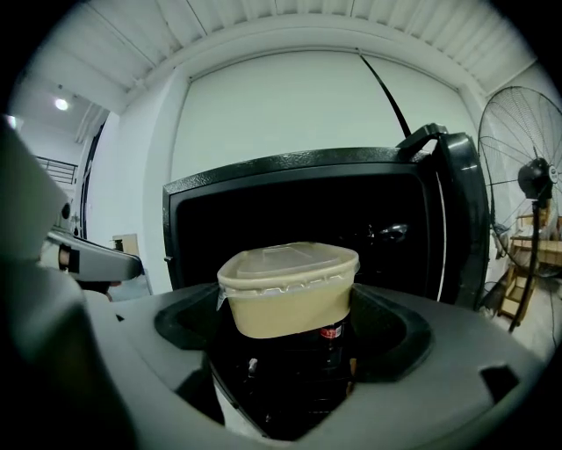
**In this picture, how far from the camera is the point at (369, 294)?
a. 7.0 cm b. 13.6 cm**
a. 7.0 cm

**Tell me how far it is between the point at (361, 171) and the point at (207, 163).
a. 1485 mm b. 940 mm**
b. 940 mm

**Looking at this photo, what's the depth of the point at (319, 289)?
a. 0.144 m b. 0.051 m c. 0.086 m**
c. 0.086 m

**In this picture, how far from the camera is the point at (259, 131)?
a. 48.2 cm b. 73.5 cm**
b. 73.5 cm

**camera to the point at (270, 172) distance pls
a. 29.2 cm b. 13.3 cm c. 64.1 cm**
b. 13.3 cm

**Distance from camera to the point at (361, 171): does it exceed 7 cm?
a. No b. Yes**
b. Yes

